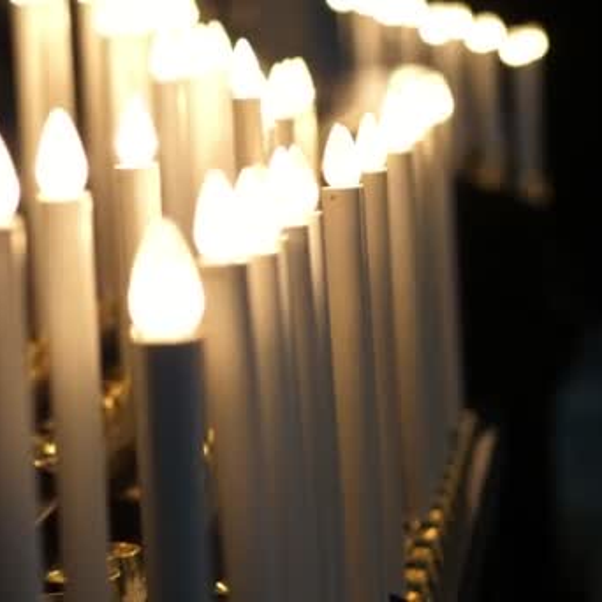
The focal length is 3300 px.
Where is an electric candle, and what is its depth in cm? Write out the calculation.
Position in the image: (527, 108)
Edge pixels: (523, 25), (532, 201)
Span in the image = sqrt((532 - 523)^2 + (201 - 25)^2) = 176 px
True span ≈ 15.1 cm
Depth = focal length * true span / span in the image = 3300 * 15.1 / 176 = 283.1 cm
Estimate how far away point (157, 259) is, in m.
1.10
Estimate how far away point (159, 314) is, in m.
1.08
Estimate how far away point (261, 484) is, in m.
1.16
